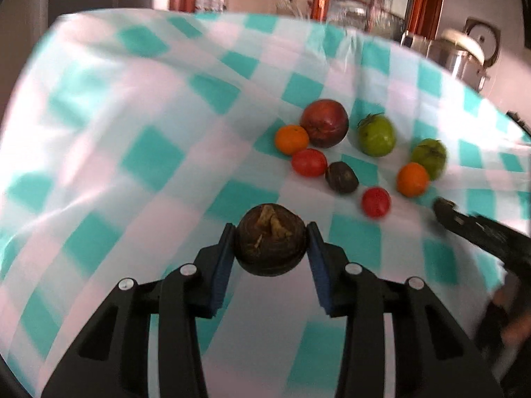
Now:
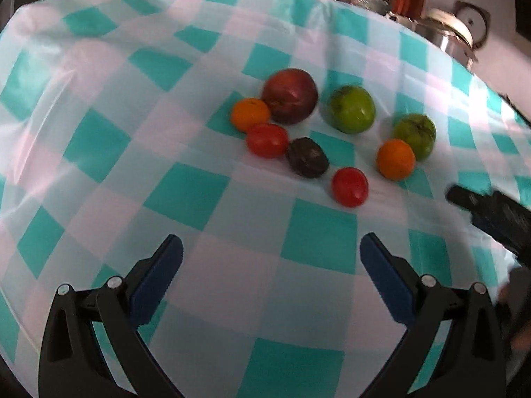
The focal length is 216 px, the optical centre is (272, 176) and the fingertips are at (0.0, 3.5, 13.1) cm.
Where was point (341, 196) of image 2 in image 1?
[369, 210]
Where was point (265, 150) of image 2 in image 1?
[307, 171]
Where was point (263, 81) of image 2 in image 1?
[301, 108]
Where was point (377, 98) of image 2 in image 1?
[397, 125]
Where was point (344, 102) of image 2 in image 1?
[370, 130]
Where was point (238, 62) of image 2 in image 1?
[278, 89]
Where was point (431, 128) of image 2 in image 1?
[443, 151]
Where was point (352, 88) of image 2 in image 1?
[376, 116]
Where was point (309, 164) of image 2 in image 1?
[344, 183]
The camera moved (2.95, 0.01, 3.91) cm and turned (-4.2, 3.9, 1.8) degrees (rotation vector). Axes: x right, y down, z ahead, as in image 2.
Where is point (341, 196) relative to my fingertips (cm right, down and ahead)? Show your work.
Same point in image 1: (369, 210)
Lens distortion: too large to triangulate
Depth by eye ≈ 18.0 cm
Right of the camera ≈ 6.0 cm
Down from the camera ≈ 1.7 cm
From the fingertips = (right, down, depth) - fingertips = (6.0, 1.7, 18.0) - (0.0, 3.5, 13.1) = (6.0, -1.8, 4.9) cm
Between the fingers? no
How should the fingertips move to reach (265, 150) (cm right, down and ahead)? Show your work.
Same point in image 1: (307, 171)
Lens distortion: small
Corrected for the turn = (307, 171) rotated by (4.2, -3.9, -1.8) degrees = (292, 154)
Shift in x = 292 - 265 = 27 px
Pixels from centre = 292 - 272 = 20 px
Depth = (focal length × move right - pixels from centre × move ahead) / shift = (216 × 2.95 - 20 × 3.91) / 27 = (637.2 - 78.2) / 27 = 559 / 27 = 20.7 cm
Right of the camera = (x - centre x) × depth / focal length = (265 - 272) × 20.7 / 216 = -0.7 cm
Down from the camera = (y - centre y) × depth / focal length = (150 - 176) × 20.7 / 216 = -2.5 cm
From the fingertips = (right, down, depth) - fingertips = (-0.7, -2.5, 20.7) - (0.0, 3.5, 13.1) = (-0.7, -6.0, 7.6) cm
Between the fingers? no
